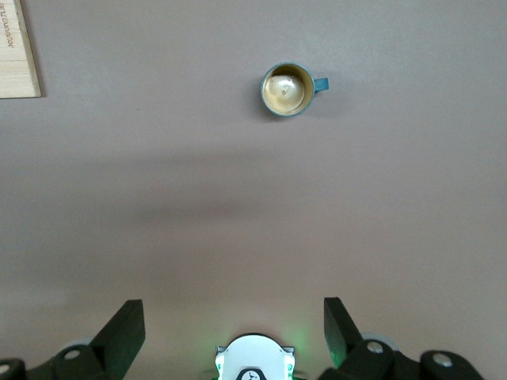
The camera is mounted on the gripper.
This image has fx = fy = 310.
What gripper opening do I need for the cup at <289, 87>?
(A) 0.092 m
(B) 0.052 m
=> A
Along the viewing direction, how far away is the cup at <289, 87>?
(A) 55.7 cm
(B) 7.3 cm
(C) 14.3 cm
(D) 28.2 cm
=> A
